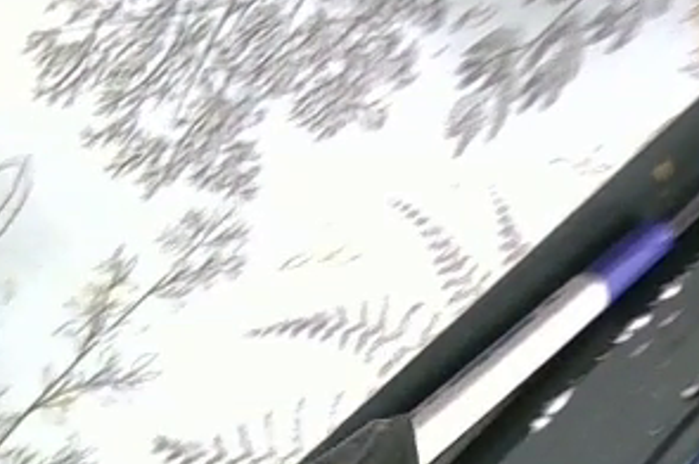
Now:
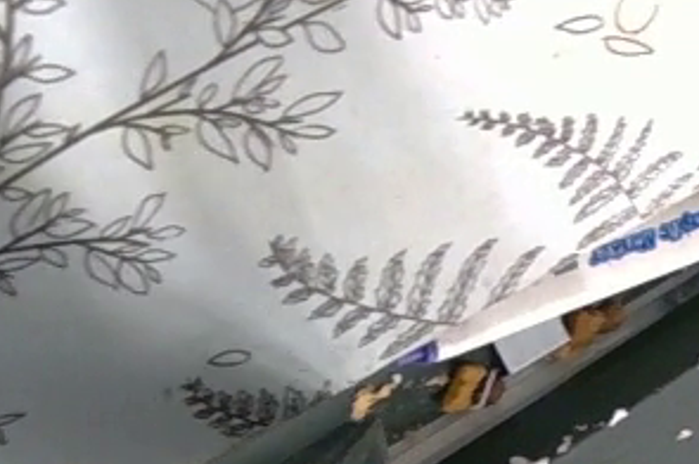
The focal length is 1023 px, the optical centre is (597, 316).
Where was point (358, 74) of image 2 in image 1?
[163, 338]
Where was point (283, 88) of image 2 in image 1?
[121, 360]
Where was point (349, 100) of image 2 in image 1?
[164, 353]
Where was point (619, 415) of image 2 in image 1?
out of view
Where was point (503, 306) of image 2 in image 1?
hidden
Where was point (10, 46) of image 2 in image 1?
out of view
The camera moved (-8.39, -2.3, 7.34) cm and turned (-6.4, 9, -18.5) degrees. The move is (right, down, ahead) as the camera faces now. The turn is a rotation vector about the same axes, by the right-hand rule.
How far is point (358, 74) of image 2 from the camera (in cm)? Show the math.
Match in image 1: (163, 338)
Lens distortion: small
Without the rotation = (163, 338) rotated by (6.4, -9, 18.5) degrees = (-9, 42)
Parallax in x = -9 - 358 = -367 px
Pixels from centre = -9 - 597 = -606 px
Depth = (focal length * move right - pixels from centre * move ahead) / parallax = (1023 * (-8.39) - (-606) * 7.34) / (-367) = (-8582.97 - (-4448.04)) / (-367) = -4134.93 / (-367) = 11.3 cm
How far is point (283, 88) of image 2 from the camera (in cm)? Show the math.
Match in image 1: (121, 360)
Lens distortion: small
Without the rotation = (121, 360) rotated by (6.4, -9, 18.5) degrees = (-64, 49)
Parallax in x = -64 - 283 = -347 px
Pixels from centre = -64 - 597 = -661 px
Depth = (focal length * move right - pixels from centre * move ahead) / parallax = (1023 * (-8.39) - (-661) * 7.34) / (-347) = (-8582.97 - (-4851.74)) / (-347) = -3731.23 / (-347) = 10.8 cm
